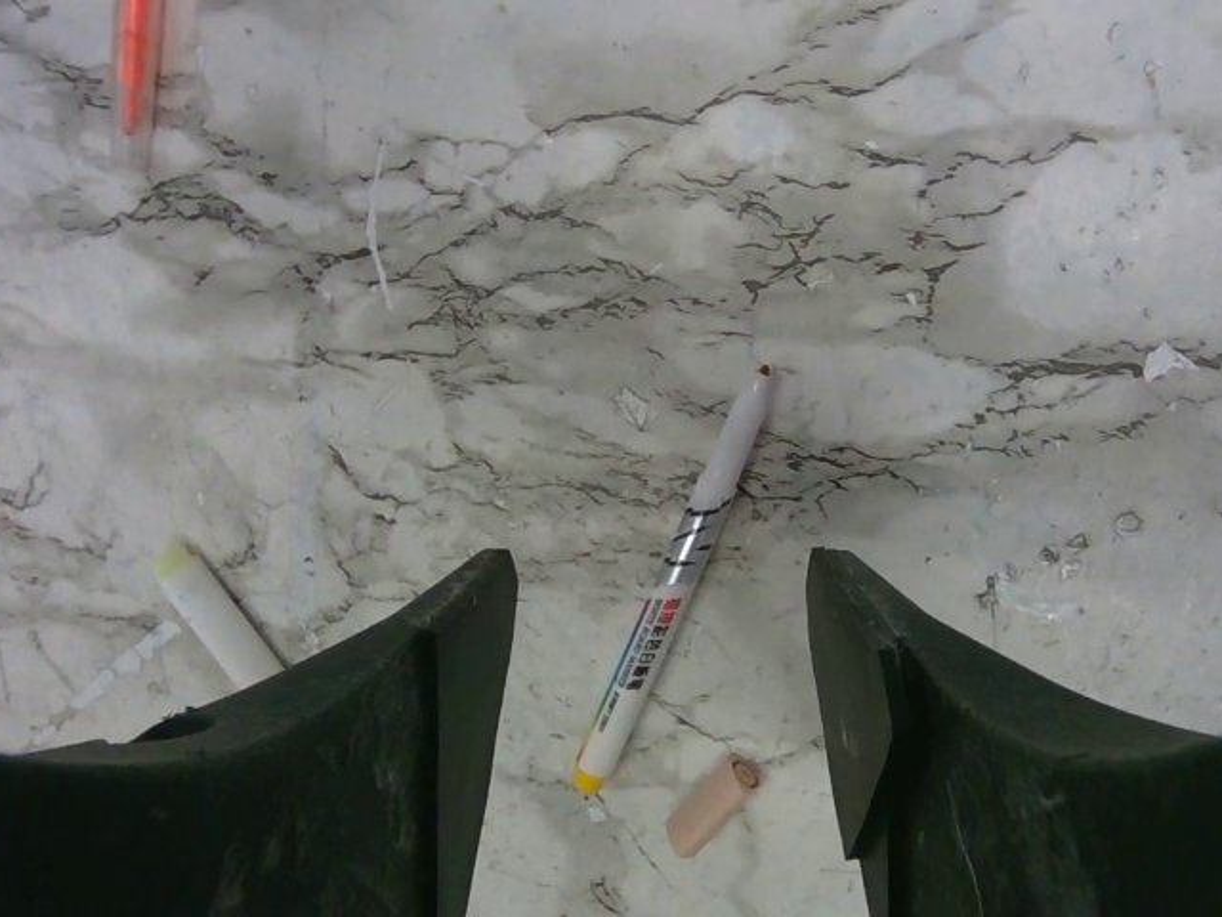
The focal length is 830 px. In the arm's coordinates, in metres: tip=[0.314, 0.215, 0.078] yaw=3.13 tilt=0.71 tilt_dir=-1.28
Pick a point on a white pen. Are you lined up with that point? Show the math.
White pen: pixel (692, 545)
Spot straight below the gripper: (727, 492)
Error right in the picture ~ -0.009 m
Error up in the picture ~ -0.013 m
Picture right, in the arm's axes = (cos(yaw), sin(yaw)) = (cos(3.13), sin(3.13)) = (-1.000, 0.012)
Picture up, in the arm's axes = (-sin(yaw), cos(yaw)) = (-0.012, -1.000)
Move = error right * picture right + error up * picture up = -0.009 * (-1.000, 0.012) + (-0.013) * (-0.012, -1.000) = (0.009, 0.013) m
Target = tip + move = (0.314, 0.215) + (0.009, 0.013) = (0.323, 0.228) m
Distance to move = sqrt(0.009**2 + 0.013**2) = 0.016 m
Lined up (within 0.02 m)? 0.016 < 0.02, so yes
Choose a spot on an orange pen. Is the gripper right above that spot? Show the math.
Orange pen: pixel (136, 48)
Spot straight below the gripper: (727, 492)
Error right in the picture ~ -0.159 m
Error up in the picture ~ 0.112 m
Picture right, in the arm's axes = (cos(yaw), sin(yaw)) = (cos(3.13), sin(3.13)) = (-1.000, 0.012)
Picture up, in the arm's axes = (-sin(yaw), cos(yaw)) = (-0.012, -1.000)
Move = error right * picture right + error up * picture up = -0.159 * (-1.000, 0.012) + 0.112 * (-0.012, -1.000) = (0.158, -0.114) m
Target = tip + move = (0.314, 0.215) + (0.158, -0.114) = (0.472, 0.101) m
Distance to move = sqrt(0.158**2 + (-0.114)**2) = 0.195 m
Lined up (within 0.02 m)? 0.195 >= 0.02, so no
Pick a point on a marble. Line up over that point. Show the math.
Marble: pixel (923, 199)
Spot straight below the gripper: (727, 492)
Error right in the picture ~ 0.043 m
Error up in the picture ~ 0.069 m
Picture right, in the arm's axes = (cos(yaw), sin(yaw)) = (cos(3.13), sin(3.13)) = (-1.000, 0.012)
Picture up, in the arm's axes = (-sin(yaw), cos(yaw)) = (-0.012, -1.000)
Move = error right * picture right + error up * picture up = 0.043 * (-1.000, 0.012) + 0.069 * (-0.012, -1.000) = (-0.044, -0.068) m
Target = tip + move = (0.314, 0.215) + (-0.044, -0.068) = (0.270, 0.147) m
Distance to move = sqrt((-0.044)**2 + (-0.068)**2) = 0.081 m
Already lined up (within 0.02 m)? 0.081 >= 0.02, so no
